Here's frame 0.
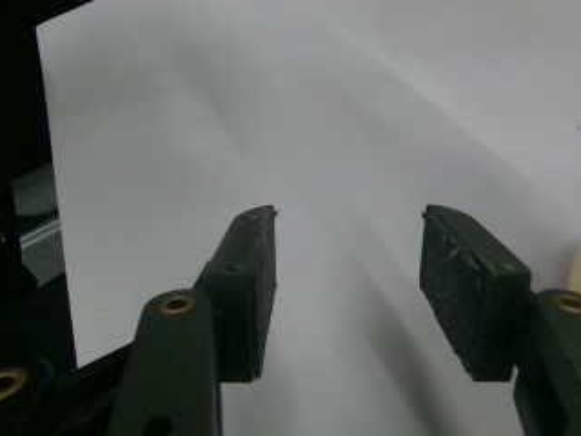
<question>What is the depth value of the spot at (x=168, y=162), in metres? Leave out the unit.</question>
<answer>0.22</answer>
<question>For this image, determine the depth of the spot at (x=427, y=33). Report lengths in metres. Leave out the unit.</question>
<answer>0.23</answer>
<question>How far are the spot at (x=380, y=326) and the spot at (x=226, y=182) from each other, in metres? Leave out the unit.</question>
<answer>0.11</answer>
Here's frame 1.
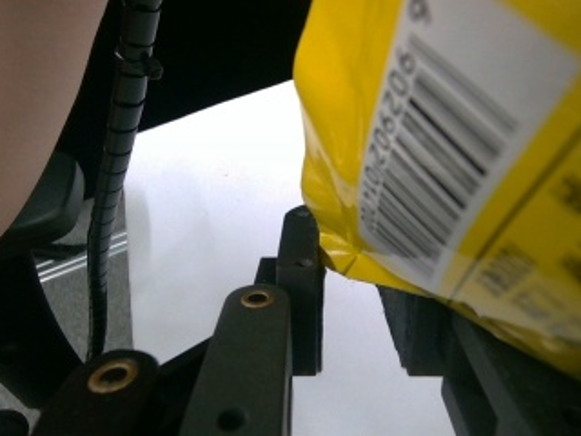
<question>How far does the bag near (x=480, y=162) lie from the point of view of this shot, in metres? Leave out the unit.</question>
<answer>0.05</answer>
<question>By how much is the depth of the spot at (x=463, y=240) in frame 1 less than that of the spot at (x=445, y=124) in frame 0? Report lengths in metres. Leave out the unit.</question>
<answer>0.12</answer>
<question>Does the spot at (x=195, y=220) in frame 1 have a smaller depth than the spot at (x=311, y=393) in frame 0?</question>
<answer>nope</answer>
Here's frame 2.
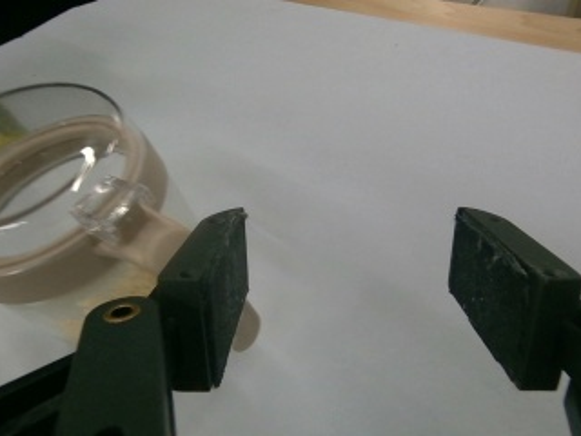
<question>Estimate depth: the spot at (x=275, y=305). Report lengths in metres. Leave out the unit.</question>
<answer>0.20</answer>
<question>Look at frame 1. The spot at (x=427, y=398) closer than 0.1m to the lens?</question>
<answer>nope</answer>
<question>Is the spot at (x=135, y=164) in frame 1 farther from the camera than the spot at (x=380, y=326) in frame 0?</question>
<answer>yep</answer>
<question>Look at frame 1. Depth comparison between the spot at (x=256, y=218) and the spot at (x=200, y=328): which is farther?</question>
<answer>spot at (x=256, y=218)</answer>
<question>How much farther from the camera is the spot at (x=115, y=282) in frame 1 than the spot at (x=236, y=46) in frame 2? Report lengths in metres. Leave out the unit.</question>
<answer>0.76</answer>
